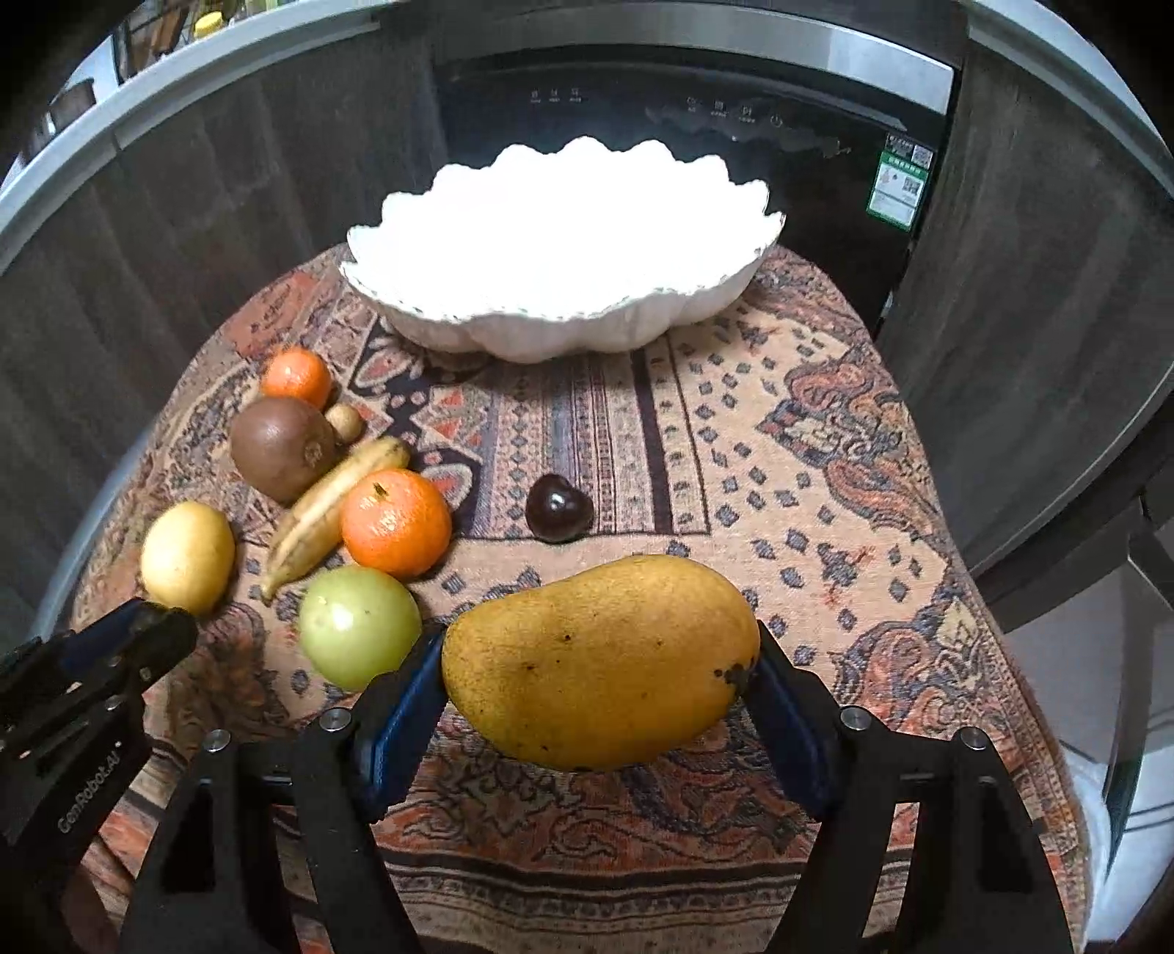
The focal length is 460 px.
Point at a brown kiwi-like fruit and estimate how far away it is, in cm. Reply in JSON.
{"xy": [279, 442], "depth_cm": 17.9}
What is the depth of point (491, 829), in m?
0.129
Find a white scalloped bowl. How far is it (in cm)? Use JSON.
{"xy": [532, 256], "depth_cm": 30.4}
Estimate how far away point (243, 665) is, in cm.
16.0
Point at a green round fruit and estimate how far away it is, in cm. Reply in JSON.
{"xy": [360, 617], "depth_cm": 13.6}
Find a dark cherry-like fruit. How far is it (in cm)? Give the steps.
Location: (560, 511)
Endpoints: (529, 491), (582, 533)
Size in pixels = sqrt((582 - 529)^2 + (533 - 491)^2) = 68 px
True size: about 2.8 cm
Distance = focal length * true size / size in pixels = 460 * 2.8 / 68 = 18.9 cm
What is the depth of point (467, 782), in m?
0.140
